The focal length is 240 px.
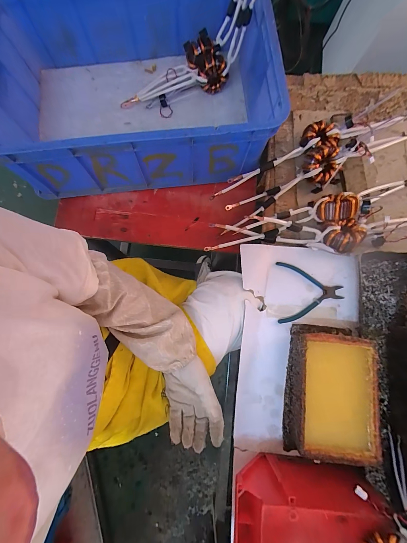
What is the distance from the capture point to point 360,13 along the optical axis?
3.441ft

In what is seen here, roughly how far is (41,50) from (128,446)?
153.4 centimetres

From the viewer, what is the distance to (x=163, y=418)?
0.453 meters

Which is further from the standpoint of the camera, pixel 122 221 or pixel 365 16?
pixel 365 16

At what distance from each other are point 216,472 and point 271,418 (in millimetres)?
935

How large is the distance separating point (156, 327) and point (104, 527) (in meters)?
1.406

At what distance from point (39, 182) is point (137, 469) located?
1.326 metres

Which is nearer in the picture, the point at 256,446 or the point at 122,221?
the point at 256,446

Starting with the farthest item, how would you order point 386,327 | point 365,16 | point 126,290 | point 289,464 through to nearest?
point 365,16, point 386,327, point 289,464, point 126,290

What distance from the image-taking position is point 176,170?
56.6 cm

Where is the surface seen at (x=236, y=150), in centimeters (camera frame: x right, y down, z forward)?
(6.9, -26.3, 51.4)

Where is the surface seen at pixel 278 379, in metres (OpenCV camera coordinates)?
(0.147, 0.215, 0.491)

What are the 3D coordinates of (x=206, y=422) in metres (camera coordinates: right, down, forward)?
(0.003, 0.261, 0.420)

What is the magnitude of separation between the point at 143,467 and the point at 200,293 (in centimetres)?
115.5

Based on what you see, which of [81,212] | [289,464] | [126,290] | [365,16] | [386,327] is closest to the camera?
[126,290]

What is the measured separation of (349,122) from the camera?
1.860 ft

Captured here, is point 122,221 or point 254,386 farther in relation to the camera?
point 122,221

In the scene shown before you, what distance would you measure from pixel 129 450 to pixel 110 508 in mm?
303

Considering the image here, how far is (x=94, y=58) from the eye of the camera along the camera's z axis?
0.653 m

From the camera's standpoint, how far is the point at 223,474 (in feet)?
3.379

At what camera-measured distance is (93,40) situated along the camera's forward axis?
612mm

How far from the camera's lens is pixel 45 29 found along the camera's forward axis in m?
0.542

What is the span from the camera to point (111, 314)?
376 mm
